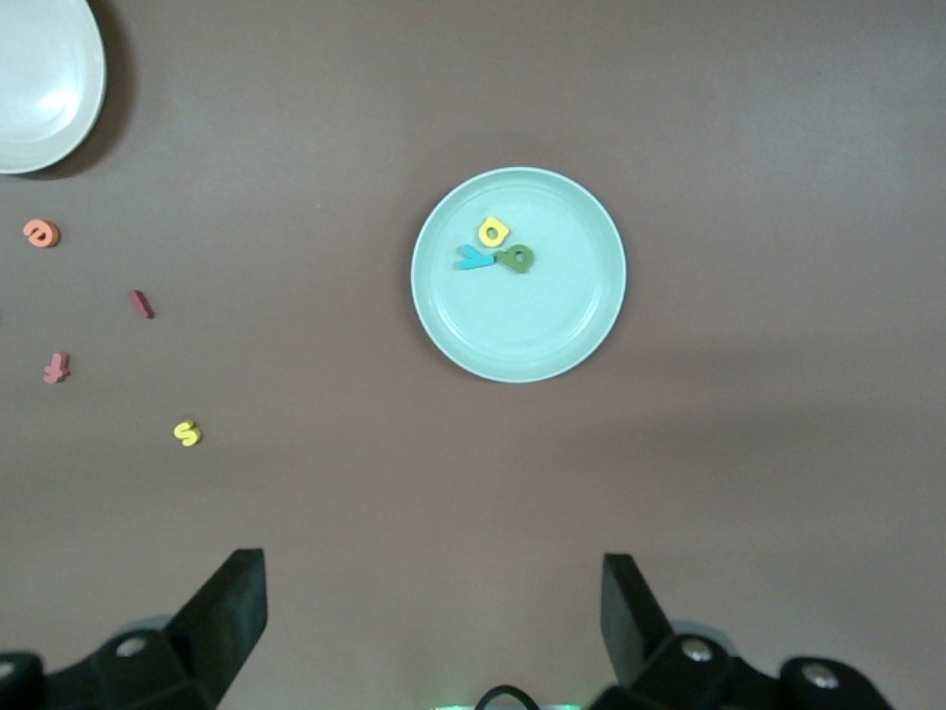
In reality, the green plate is 7.8 in wide.
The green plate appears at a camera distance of 22.1 in.
